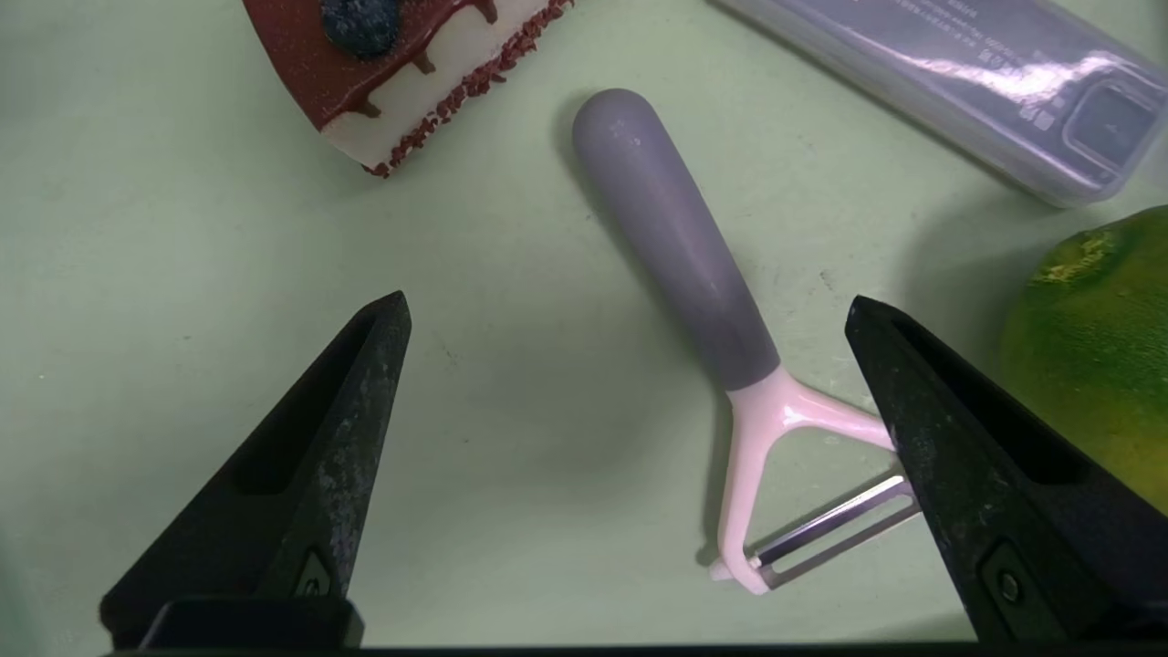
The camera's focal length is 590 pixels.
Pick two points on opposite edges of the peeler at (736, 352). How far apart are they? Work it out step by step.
True size ~ 14.5 cm
Edges: (629, 90), (823, 562)
Size in the image = sqrt((823 - 629)**2 + (562 - 90)**2) = 510 px
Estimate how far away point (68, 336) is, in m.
0.18
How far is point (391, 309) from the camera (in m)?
0.11
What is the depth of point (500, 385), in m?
0.17
